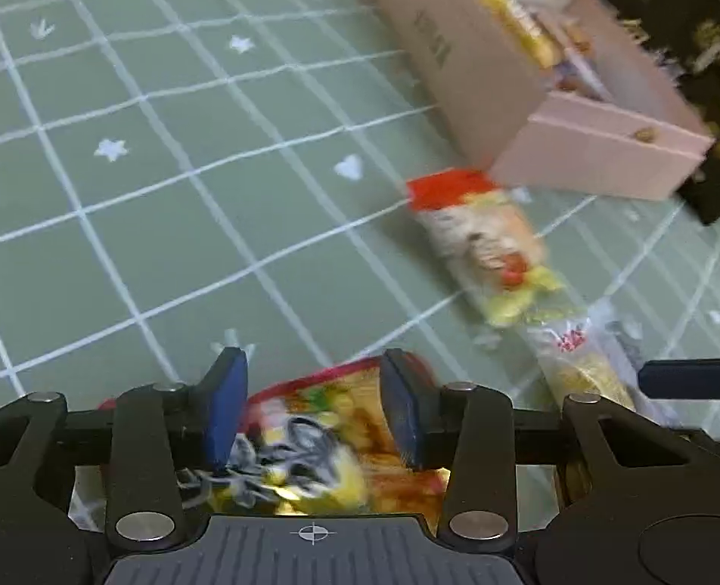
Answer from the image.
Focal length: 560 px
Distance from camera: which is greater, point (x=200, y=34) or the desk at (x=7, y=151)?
Point (x=200, y=34).
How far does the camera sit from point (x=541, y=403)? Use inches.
9.3 inches.
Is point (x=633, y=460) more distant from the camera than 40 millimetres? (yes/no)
Yes.
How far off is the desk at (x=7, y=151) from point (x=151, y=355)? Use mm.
107 millimetres.
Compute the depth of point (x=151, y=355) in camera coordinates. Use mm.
178 millimetres.
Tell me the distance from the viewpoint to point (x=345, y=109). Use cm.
28.9 centimetres.
